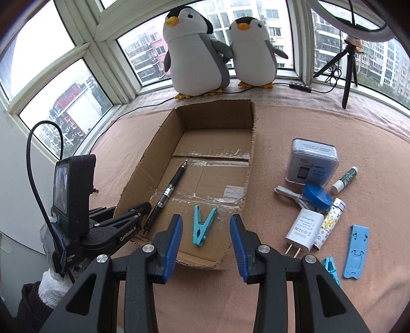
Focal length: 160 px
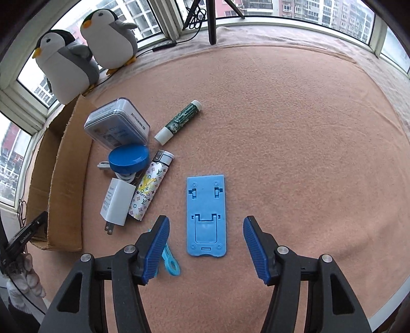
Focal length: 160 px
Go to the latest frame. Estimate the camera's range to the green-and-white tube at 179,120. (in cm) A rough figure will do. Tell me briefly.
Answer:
Its depth is about 18 centimetres.
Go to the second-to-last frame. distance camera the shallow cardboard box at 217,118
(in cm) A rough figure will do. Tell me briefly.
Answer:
It's about 30 centimetres away.
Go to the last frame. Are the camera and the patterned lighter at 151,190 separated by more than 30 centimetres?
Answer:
Nope.
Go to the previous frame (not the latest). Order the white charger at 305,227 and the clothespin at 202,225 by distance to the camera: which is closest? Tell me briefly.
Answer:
The white charger, I think.
